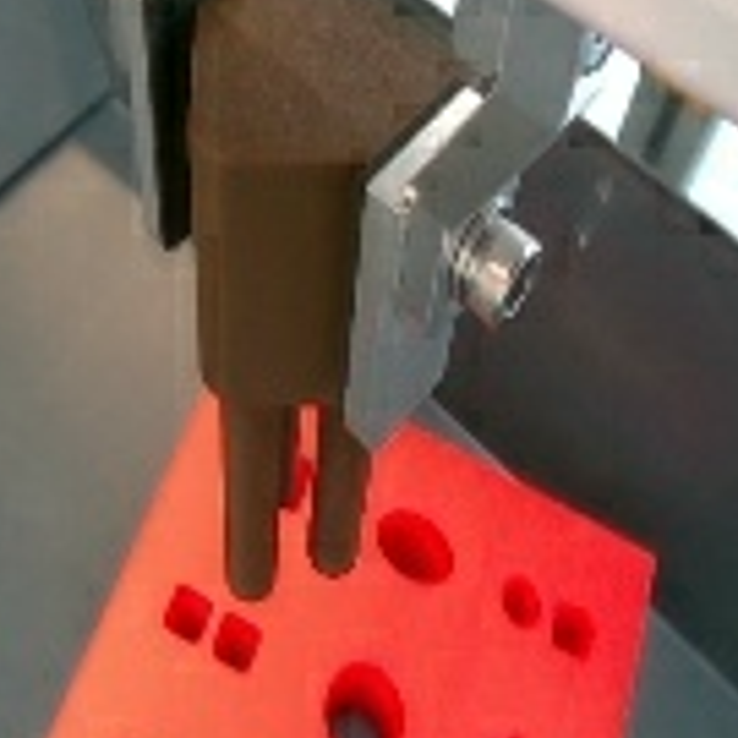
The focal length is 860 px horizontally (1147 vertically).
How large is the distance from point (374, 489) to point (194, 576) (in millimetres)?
95

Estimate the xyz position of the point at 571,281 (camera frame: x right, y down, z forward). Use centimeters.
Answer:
(9.8, -3.2, 44.2)

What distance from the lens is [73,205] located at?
0.539m

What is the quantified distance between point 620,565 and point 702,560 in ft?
0.170

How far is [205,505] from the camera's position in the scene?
408 mm

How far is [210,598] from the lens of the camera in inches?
15.27

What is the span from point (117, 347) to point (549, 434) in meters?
0.250

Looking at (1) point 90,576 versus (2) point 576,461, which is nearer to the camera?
(1) point 90,576

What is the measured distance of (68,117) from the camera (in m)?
0.564

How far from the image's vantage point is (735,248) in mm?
394

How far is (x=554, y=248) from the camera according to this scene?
441mm

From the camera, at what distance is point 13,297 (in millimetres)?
502

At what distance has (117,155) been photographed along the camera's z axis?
0.562 meters

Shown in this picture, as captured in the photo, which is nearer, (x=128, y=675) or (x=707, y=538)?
(x=128, y=675)

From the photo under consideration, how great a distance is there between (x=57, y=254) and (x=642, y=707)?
1.277 ft

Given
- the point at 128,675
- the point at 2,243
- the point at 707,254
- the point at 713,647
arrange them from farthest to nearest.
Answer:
1. the point at 2,243
2. the point at 713,647
3. the point at 707,254
4. the point at 128,675

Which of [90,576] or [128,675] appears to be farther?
[90,576]

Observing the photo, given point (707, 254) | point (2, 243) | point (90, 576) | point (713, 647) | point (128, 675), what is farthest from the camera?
point (2, 243)

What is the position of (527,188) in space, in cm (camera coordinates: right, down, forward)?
(7.6, -6.6, 43.8)

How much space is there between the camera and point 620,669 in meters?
0.405

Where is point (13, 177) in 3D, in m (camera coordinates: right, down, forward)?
(-0.233, -0.095, 0.542)

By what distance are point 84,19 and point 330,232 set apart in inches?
20.07

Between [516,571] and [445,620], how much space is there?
4.1cm
